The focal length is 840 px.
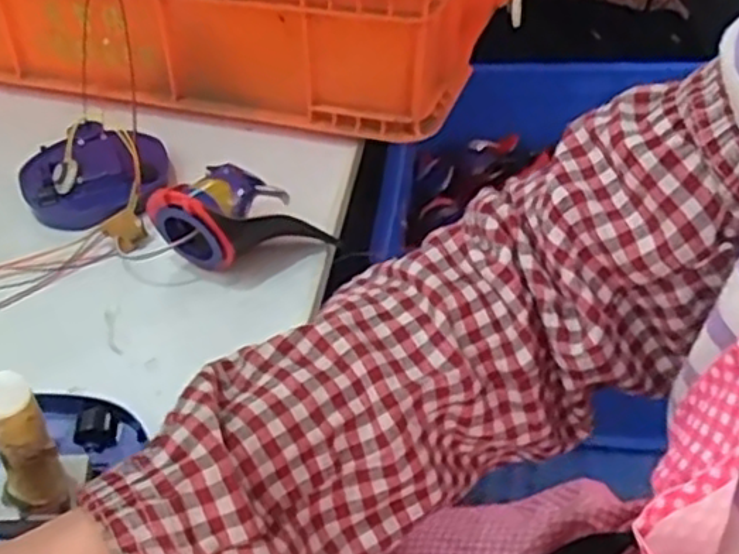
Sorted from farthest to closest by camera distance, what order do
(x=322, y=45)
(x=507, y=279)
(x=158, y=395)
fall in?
(x=322, y=45) > (x=158, y=395) > (x=507, y=279)

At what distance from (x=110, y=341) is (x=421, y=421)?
0.228m

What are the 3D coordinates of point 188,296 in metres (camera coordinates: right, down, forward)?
(-0.114, 0.012, 0.512)

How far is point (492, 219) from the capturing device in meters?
0.360

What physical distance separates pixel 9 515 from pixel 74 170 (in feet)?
0.909

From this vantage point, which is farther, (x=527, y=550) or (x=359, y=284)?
(x=527, y=550)

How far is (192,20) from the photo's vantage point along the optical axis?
62.5cm

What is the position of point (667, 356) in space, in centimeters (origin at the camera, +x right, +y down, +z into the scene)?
(12.0, 3.3, 36.0)

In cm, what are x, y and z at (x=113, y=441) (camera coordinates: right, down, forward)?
(-12.5, 8.0, 39.5)

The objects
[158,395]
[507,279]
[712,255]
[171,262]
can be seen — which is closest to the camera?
[712,255]

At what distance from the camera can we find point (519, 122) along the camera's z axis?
1.088 m

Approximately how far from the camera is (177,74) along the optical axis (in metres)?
0.661

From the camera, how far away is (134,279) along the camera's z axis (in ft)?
1.713

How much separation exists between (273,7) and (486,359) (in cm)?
35.5

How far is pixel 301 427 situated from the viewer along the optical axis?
1.026ft

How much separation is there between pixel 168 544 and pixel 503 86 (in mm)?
883

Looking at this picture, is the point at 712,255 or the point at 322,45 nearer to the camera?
the point at 712,255

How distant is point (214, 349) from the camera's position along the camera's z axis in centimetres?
48.0

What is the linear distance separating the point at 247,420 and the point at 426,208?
723 mm

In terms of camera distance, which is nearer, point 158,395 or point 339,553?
point 339,553

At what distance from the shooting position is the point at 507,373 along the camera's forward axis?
348 mm

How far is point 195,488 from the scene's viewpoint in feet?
0.928

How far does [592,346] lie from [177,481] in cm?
16.6
